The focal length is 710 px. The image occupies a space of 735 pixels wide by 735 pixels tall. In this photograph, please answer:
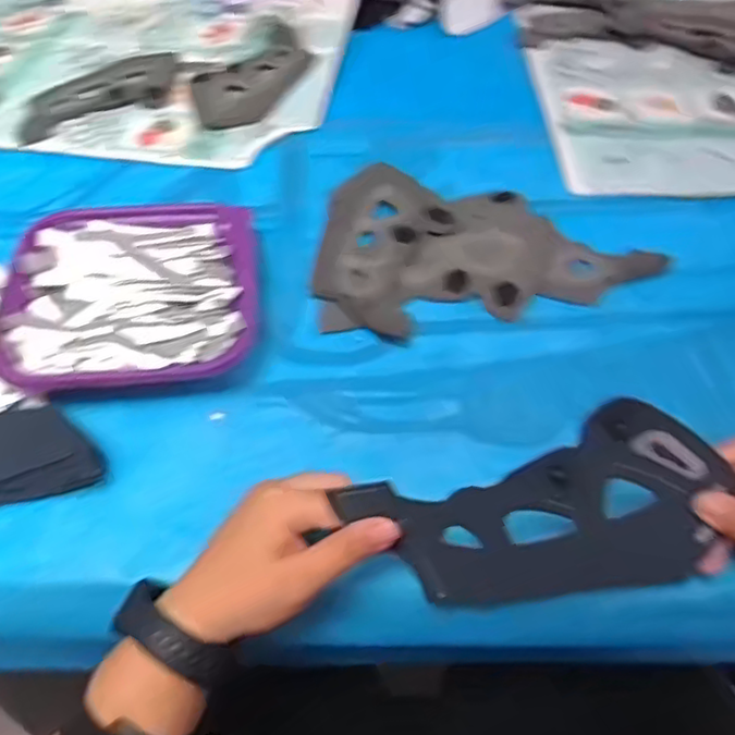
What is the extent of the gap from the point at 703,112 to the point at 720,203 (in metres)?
0.25

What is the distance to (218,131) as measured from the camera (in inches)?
28.52

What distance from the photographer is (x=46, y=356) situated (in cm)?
48.1

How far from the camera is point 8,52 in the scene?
85.0 cm

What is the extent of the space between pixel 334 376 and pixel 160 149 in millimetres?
341

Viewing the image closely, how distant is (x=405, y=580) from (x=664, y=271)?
0.36 m

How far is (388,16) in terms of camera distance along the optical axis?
0.91 metres

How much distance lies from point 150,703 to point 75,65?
754mm

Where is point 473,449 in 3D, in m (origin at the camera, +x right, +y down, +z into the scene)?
(0.069, 0.054, 0.489)

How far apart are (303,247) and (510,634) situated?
0.34m

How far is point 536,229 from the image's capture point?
24.50 inches

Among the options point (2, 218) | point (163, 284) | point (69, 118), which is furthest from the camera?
point (69, 118)

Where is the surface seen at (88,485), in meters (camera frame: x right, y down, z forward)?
(-0.181, 0.075, 0.458)

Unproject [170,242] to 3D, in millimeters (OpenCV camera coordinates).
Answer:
(-160, -101, 562)

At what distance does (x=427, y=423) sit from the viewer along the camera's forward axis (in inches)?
19.69

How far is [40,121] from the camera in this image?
0.74m

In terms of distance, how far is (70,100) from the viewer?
76.1 centimetres

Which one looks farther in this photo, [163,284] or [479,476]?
[163,284]

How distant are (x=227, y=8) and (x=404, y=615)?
83.9 cm

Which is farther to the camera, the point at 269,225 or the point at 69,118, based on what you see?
the point at 69,118

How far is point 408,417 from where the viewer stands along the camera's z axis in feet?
1.65

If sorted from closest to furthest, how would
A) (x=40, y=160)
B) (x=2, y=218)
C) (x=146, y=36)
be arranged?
(x=2, y=218) < (x=40, y=160) < (x=146, y=36)

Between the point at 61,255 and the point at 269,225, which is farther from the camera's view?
the point at 269,225
